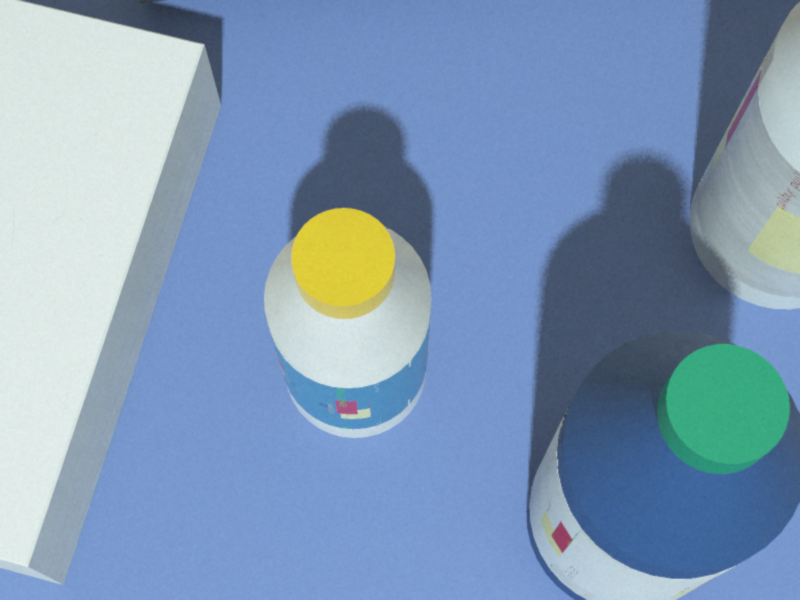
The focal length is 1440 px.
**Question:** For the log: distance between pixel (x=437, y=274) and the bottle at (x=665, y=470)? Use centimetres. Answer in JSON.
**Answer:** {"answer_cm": 19.2}

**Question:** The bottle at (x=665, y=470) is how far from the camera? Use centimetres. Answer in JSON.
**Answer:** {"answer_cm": 36.9}

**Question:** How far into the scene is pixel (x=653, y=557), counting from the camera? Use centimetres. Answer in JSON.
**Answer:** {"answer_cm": 38.9}

